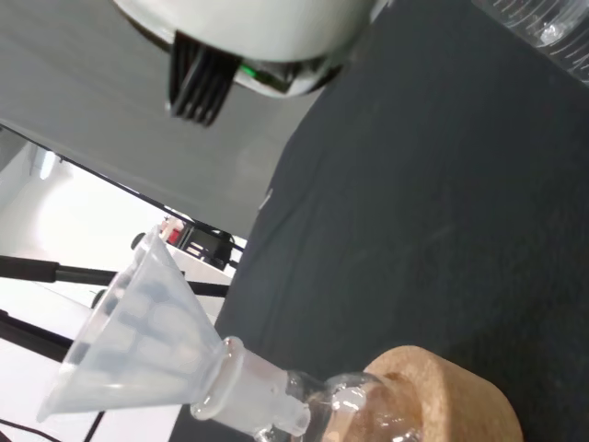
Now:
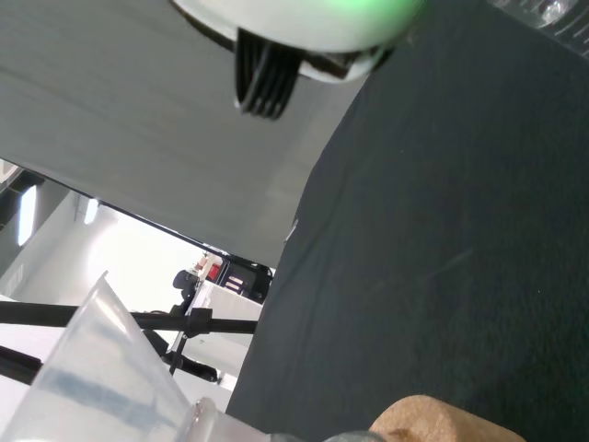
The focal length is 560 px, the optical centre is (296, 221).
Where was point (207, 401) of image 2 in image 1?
[236, 339]
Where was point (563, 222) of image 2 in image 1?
[537, 207]
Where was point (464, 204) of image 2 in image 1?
[446, 186]
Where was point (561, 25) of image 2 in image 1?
[558, 47]
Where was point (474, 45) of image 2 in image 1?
[460, 36]
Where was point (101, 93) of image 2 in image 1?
[72, 45]
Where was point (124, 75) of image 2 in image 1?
[97, 28]
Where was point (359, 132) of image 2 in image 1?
[339, 108]
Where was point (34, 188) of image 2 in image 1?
out of view
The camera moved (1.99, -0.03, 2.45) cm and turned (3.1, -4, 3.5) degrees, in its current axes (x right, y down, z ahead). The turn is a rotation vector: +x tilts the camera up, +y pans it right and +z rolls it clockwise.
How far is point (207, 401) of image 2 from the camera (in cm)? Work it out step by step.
In image 1: (236, 339)
Lens distortion: small
Without the rotation = (236, 339) rotated by (-3.1, 4, -3.5) degrees = (283, 373)
Disparity in x = 283 - 207 = 76 px
Pixels from centre = 283 - 296 = -13 px
Depth = (focal length × move right - pixels from centre × move ahead) / disparity = (560 × 1.99 - (-13) × 2.45) / 76 = (1114.4 - (-31.85)) / 76 = 1146.25 / 76 = 15.1 cm
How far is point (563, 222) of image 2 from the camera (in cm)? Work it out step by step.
In image 1: (537, 207)
Lens distortion: small
Without the rotation = (537, 207) rotated by (-3.1, 4, -3.5) degrees = (584, 221)
Disparity in x = 584 - 563 = 21 px
Pixels from centre = 584 - 296 = 288 px
Depth = (focal length × move right - pixels from centre × move ahead) / disparity = (560 × 1.99 - 288 × 2.45) / 21 = (1114.4 - 705.6) / 21 = 408.8 / 21 = 19.5 cm
